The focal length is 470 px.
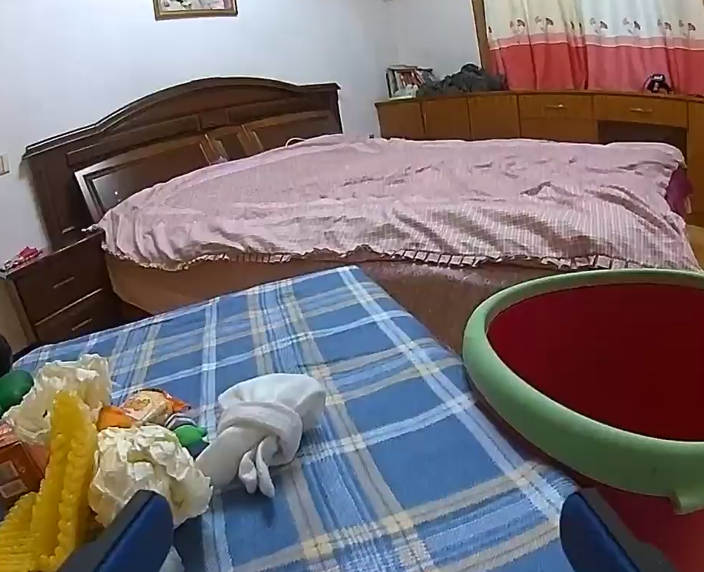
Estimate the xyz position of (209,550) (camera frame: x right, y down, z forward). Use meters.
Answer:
(-0.069, 0.123, 0.190)

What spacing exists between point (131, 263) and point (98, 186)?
64.1 centimetres

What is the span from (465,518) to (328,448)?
0.299ft

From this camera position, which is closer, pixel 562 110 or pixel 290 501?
pixel 290 501

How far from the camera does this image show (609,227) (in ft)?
2.230

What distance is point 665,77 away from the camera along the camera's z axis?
2371 millimetres

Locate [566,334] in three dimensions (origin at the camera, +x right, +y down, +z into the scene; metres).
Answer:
(0.183, 0.037, 0.372)

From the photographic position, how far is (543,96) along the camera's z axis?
275.6 centimetres

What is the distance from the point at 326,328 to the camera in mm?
402

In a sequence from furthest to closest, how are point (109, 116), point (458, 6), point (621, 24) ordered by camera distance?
1. point (458, 6)
2. point (621, 24)
3. point (109, 116)

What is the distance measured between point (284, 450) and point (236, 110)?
104.38 inches

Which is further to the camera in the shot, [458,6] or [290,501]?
[458,6]

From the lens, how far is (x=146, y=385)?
1.179 ft

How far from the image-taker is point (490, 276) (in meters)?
0.775

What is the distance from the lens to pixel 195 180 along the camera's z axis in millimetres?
2040

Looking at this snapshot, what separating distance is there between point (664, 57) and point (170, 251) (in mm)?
3092

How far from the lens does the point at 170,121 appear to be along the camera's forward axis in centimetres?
224.3

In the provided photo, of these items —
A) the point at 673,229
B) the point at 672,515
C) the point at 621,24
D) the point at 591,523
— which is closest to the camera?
the point at 591,523

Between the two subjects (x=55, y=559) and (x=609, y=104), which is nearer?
(x=55, y=559)

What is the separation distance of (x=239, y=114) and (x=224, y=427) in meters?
2.648

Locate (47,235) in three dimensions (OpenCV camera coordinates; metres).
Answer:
(-1.392, -0.286, 1.844)

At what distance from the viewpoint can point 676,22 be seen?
7.120ft

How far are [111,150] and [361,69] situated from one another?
2109mm
